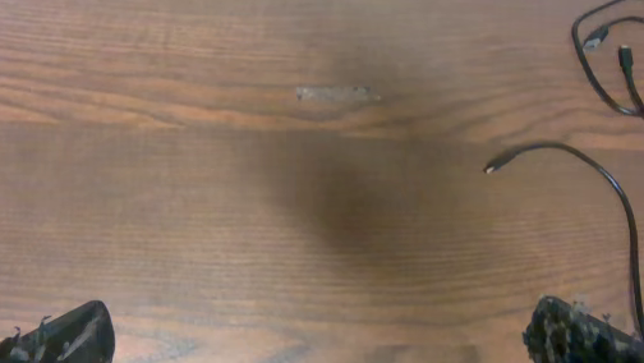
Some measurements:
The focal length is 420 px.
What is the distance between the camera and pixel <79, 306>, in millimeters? 305
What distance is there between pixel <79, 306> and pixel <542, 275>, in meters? 0.376
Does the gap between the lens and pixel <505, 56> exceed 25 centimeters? Yes
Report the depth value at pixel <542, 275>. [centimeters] 35.6
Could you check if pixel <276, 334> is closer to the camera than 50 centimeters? Yes
